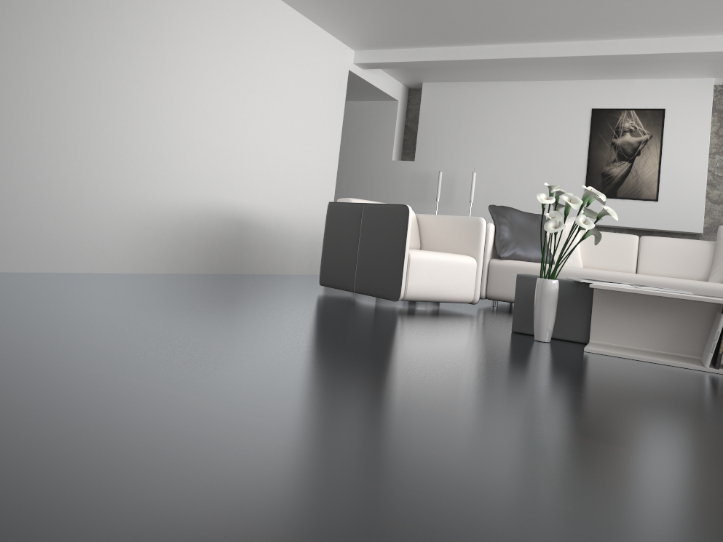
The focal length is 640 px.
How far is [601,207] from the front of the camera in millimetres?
7030

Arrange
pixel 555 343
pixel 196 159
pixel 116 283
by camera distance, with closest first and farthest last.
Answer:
pixel 555 343
pixel 116 283
pixel 196 159

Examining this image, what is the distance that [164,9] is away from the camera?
4.39 meters

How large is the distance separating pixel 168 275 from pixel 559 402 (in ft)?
11.2

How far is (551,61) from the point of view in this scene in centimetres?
610

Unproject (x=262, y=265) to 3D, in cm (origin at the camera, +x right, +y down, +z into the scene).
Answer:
(-91, -5, 589)

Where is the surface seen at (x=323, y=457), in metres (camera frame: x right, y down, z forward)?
(-0.07, 0.33, 1.20)

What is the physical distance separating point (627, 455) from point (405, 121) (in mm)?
7324

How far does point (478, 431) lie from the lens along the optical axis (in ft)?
4.89

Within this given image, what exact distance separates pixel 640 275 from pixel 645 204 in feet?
8.26

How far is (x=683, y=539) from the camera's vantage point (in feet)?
3.36

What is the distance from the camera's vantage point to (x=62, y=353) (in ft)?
5.83

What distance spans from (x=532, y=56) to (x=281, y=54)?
7.96 ft

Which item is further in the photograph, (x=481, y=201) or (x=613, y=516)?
(x=481, y=201)

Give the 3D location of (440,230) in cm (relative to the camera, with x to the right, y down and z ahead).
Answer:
(58, -30, 474)

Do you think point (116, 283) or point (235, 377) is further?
point (116, 283)

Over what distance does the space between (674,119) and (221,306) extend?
5.61 m

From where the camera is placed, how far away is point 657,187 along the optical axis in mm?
6774

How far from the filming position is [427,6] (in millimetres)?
5371

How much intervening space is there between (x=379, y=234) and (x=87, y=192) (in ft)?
6.22

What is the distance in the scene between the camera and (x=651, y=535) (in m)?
1.02

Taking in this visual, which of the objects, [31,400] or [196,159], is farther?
[196,159]

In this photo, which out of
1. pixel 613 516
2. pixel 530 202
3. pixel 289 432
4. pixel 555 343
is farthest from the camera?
pixel 530 202
